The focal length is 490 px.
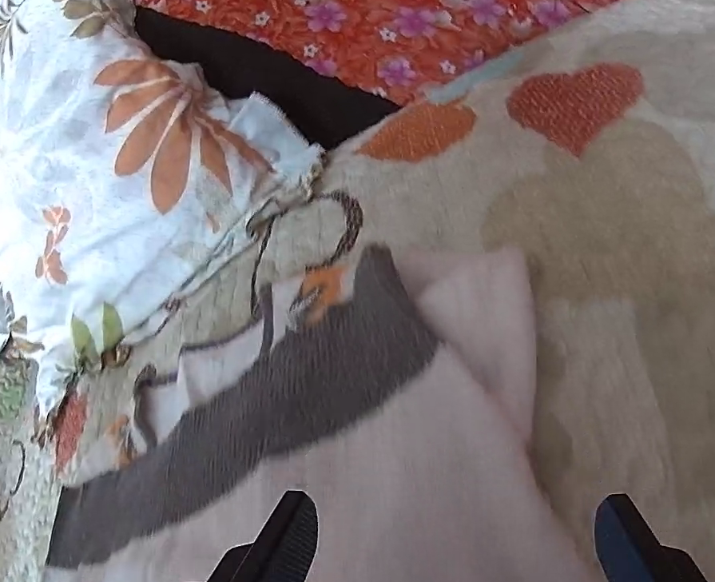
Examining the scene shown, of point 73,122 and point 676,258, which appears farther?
point 73,122

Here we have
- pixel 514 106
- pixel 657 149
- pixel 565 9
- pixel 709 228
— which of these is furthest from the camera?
pixel 565 9

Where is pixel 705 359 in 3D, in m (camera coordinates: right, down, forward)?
(0.129, 0.022, 0.148)

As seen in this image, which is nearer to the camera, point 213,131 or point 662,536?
point 662,536

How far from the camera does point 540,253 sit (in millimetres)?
220

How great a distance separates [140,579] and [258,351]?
0.15 metres

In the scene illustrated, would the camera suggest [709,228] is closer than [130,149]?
Yes

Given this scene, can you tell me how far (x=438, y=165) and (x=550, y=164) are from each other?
7.8 centimetres

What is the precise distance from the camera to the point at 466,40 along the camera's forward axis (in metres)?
0.39

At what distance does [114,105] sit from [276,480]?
32.2cm

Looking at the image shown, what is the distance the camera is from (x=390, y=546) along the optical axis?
0.16m

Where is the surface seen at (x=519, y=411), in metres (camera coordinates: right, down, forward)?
(0.060, 0.044, 0.170)

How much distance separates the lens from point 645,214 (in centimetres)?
19.5

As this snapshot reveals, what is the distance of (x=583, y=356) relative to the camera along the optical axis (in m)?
0.18

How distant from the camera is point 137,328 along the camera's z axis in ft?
1.44

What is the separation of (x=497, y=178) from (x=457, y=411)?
0.15m

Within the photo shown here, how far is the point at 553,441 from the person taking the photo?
17.0 centimetres

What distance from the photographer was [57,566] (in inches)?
12.37

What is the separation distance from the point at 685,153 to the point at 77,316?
51.2cm

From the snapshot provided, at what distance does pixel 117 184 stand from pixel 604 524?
405 millimetres

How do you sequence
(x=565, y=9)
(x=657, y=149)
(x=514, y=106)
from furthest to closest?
1. (x=565, y=9)
2. (x=514, y=106)
3. (x=657, y=149)

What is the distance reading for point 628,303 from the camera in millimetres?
181

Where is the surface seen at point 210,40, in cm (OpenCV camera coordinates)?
(-13.8, -22.4, 38.4)
